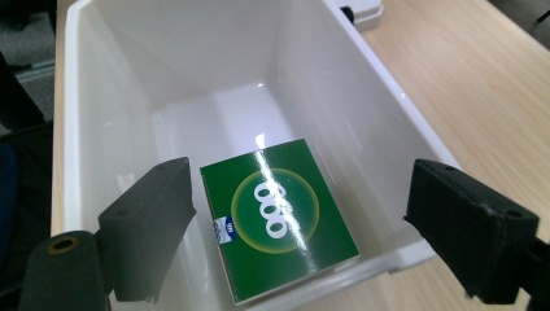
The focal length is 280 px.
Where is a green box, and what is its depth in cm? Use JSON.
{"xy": [283, 235], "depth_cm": 16.6}
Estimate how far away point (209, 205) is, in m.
0.175
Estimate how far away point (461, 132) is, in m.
0.291
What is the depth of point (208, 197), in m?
0.177
